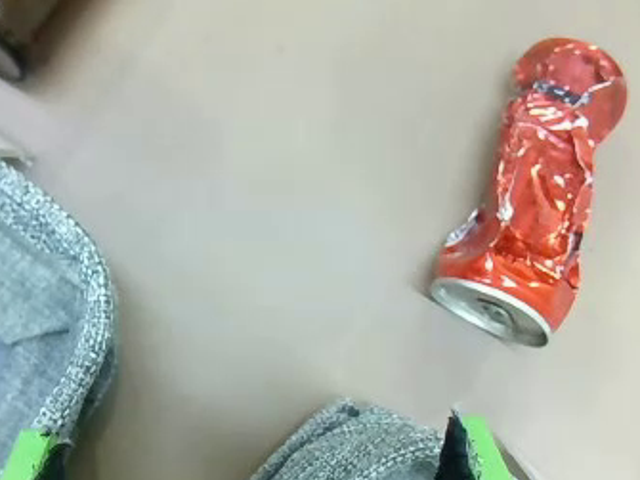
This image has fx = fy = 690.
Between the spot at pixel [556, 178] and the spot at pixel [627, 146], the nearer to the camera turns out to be the spot at pixel [556, 178].
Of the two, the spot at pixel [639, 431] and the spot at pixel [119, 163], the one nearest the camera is the spot at pixel [119, 163].
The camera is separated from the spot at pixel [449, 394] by 28.4 centimetres.
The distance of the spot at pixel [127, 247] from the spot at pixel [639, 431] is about 25.5 centimetres.
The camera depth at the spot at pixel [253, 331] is 26.6 centimetres.
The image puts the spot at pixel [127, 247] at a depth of 25.7 centimetres.
